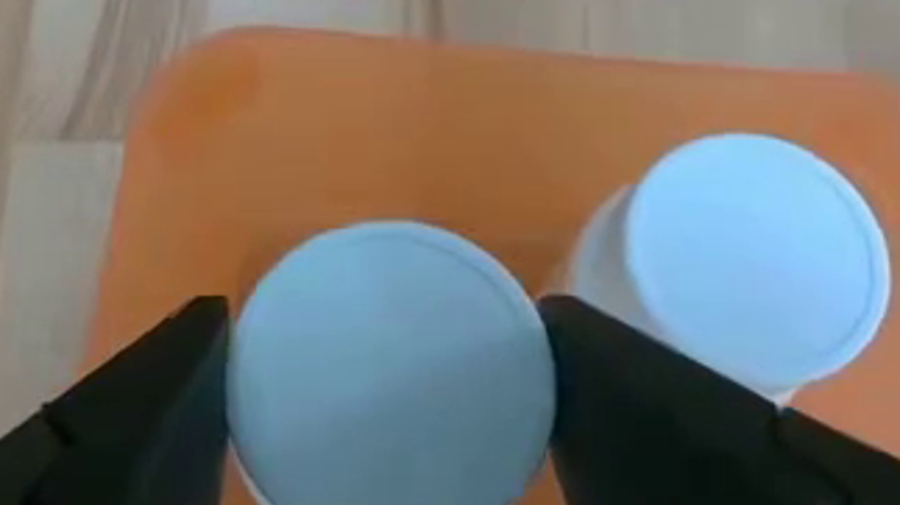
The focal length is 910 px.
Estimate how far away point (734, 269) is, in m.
0.12
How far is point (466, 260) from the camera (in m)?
0.10
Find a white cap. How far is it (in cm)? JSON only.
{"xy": [388, 389], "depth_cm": 9.6}
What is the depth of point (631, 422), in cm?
8.2
